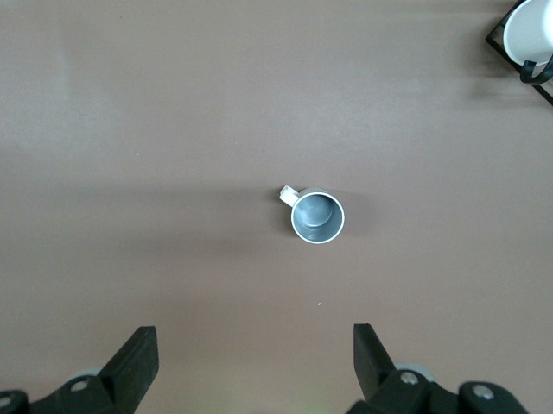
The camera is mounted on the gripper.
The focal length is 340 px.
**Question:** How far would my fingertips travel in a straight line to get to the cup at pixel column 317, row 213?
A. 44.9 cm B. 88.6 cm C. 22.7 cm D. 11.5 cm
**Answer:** A

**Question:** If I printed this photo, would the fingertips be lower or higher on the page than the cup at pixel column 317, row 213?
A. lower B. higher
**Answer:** A

